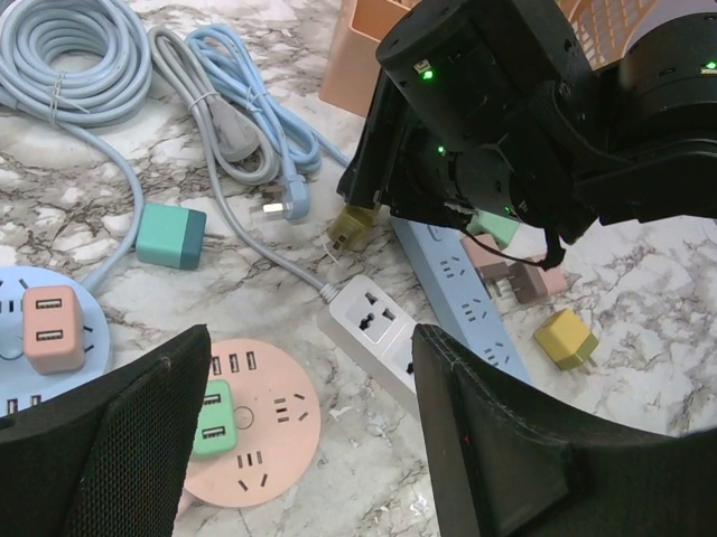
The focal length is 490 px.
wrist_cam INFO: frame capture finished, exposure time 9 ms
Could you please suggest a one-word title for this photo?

Electrics

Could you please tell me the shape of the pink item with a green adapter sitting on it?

A flat, round disc

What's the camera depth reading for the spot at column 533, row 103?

21.7 centimeters

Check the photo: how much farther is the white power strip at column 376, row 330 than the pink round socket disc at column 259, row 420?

6.0 centimeters

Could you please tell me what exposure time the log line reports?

The log line reports an exposure time of 9 ms.

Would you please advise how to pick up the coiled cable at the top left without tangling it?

Please lift the whole coil together, keeping its tie fastened.

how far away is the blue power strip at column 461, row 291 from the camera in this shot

42.8 centimeters

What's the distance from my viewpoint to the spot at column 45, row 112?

35.0 centimeters

